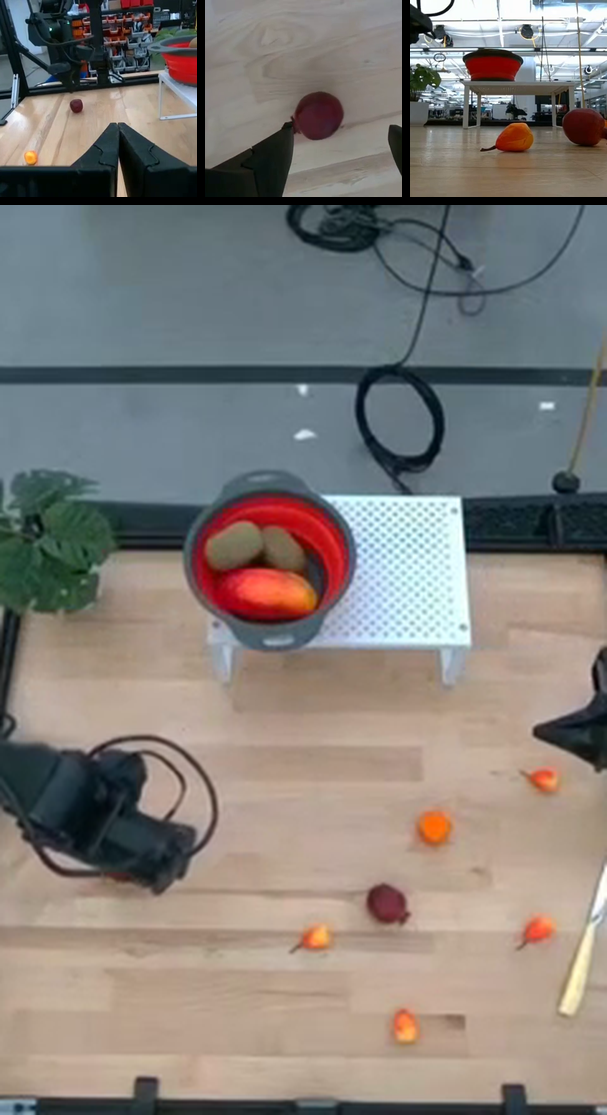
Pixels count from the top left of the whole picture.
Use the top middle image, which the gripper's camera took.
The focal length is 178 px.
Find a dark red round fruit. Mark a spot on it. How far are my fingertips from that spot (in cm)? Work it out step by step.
Where the fingertips would meet: at (340, 131), depth ≈ 11.0 cm
Dark red round fruit: at (317, 114), depth ≈ 15.4 cm
Forward = object depth − fingertip depth = 15.4 − 11.0 = 4.4 cm
Right of the fingertips ≈ -1.5 cm
Down from the fingertips ≈ -0.7 cm
Total distance = √(forward² + right² + down²) = √(4.4² + (-1.5)² + (-0.7)²) = 4.7 cm
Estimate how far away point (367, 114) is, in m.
0.195
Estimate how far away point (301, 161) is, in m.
0.207
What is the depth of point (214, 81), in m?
0.179
